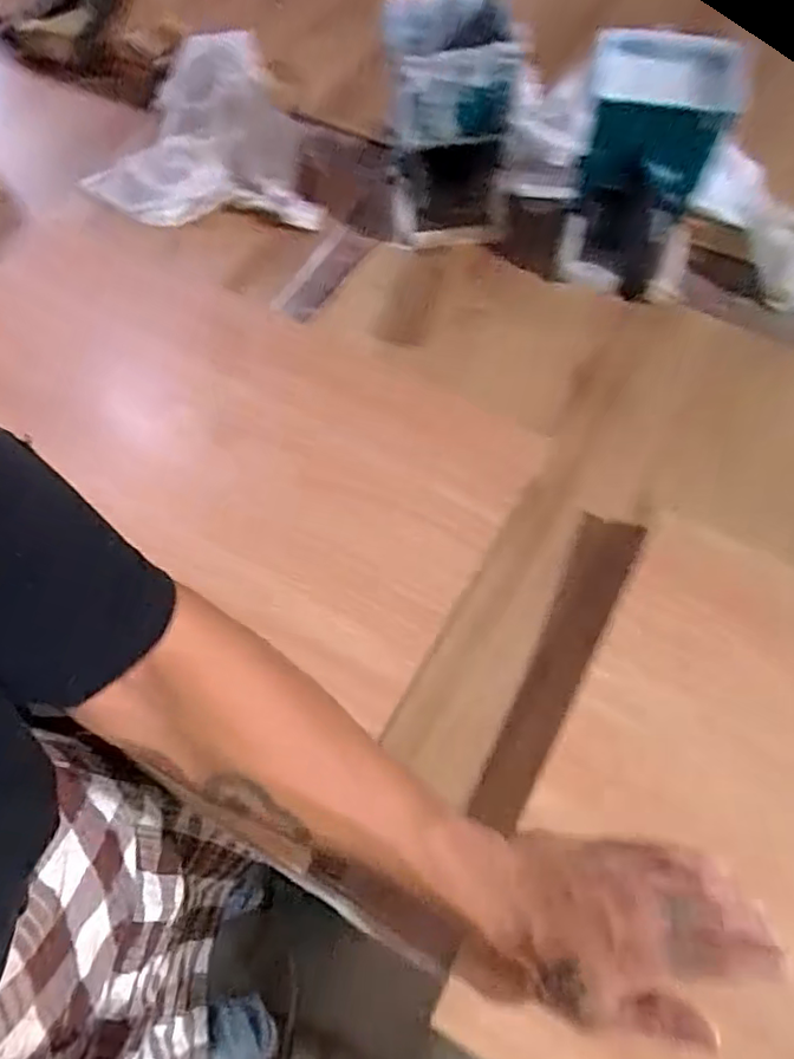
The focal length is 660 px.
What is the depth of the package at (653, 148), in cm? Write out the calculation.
Opposite edges: (676, 32), (632, 301)
Real size ≈ 22.9 cm
Size in the image = √((676 - 632)² + (301 - 32)²) = 273 px
Distance = focal length × real size / size in the image = 660 × 22.9 / 273 = 55.4 cm
